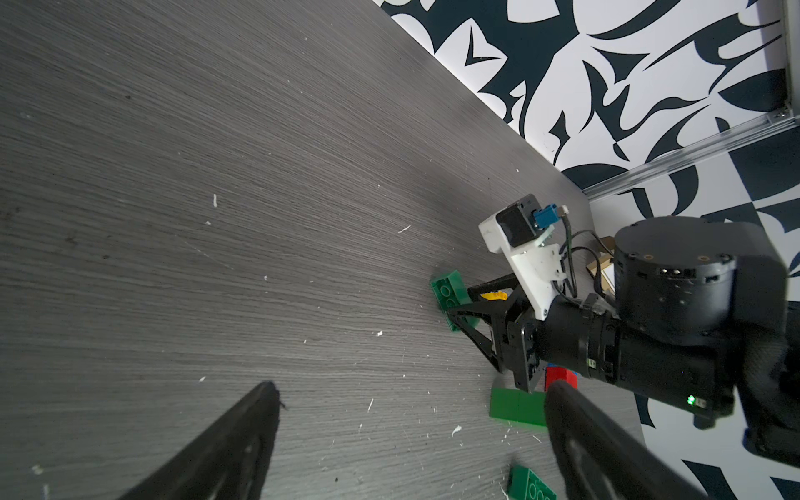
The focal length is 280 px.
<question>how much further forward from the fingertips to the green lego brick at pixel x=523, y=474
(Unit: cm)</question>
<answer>about 10.7 cm</answer>
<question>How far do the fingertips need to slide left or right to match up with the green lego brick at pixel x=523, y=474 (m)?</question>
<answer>right by 0.131 m</answer>
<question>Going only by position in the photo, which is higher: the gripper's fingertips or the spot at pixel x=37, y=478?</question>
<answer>the gripper's fingertips</answer>
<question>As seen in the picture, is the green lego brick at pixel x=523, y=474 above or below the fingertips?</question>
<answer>below</answer>
